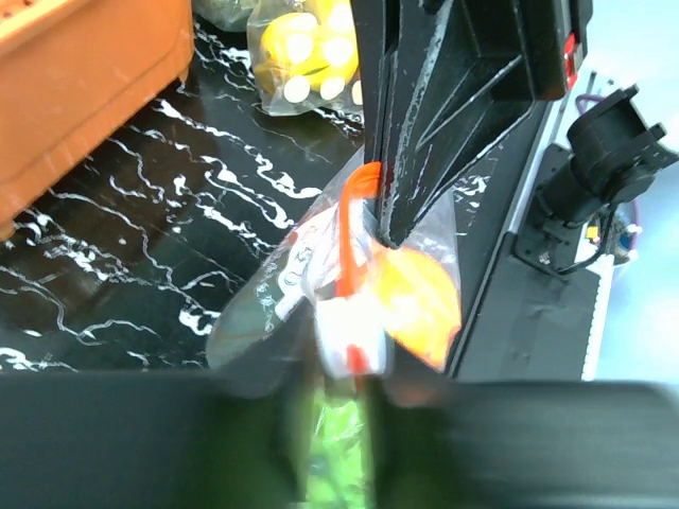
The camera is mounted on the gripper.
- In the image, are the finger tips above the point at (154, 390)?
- yes
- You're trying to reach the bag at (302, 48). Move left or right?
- left
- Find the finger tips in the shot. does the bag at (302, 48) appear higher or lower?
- higher
